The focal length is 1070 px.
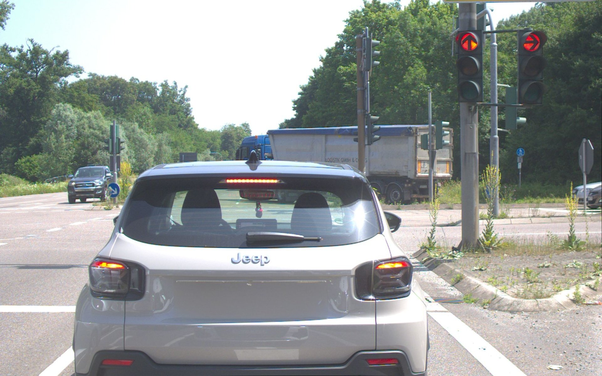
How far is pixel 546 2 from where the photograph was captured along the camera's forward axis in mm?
16628

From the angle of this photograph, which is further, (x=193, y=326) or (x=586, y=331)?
(x=586, y=331)

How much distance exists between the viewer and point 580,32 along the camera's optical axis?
187 ft

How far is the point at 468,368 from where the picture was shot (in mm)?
8197

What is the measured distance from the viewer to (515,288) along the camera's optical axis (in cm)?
1243

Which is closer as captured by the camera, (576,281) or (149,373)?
(149,373)

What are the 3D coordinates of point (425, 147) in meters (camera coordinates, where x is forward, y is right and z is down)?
(48.70, 5.71, -1.67)

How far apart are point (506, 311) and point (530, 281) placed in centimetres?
178

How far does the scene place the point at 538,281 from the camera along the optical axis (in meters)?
12.8

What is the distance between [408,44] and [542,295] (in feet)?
198

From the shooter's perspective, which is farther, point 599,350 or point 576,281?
point 576,281

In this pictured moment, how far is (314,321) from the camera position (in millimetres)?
4958

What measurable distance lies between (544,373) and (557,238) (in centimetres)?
1444

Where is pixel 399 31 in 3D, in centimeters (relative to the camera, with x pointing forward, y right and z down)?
(7373, 691, -1042)

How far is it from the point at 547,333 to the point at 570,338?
1.14 ft

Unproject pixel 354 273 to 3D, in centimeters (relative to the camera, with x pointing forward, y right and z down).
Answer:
(497, 26, 41)

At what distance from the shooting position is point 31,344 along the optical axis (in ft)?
30.0

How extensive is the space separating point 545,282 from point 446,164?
36587mm

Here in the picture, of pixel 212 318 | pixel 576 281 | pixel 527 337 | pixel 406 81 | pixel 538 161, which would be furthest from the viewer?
pixel 406 81

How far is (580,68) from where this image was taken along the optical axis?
56.8 meters

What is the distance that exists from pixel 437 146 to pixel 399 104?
1085 inches

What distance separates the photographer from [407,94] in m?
68.3

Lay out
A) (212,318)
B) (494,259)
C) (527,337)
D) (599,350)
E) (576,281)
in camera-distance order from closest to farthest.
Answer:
1. (212,318)
2. (599,350)
3. (527,337)
4. (576,281)
5. (494,259)
